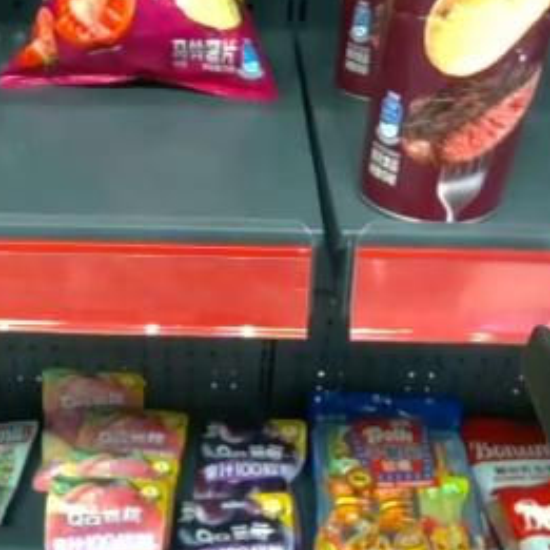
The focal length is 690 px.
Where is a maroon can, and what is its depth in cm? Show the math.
Position in the image: (470, 32)
Edge pixels: (377, 82), (526, 111)
Apparent span = √((526 - 377)² + (111 - 82)²) = 152 px
Actual span ≈ 6.0 cm
Depth = focal length · actual span / apparent span = 690 · 6.0 / 152 = 27.2 cm
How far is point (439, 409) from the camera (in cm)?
72.3
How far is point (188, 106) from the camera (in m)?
0.403
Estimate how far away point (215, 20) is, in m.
0.390
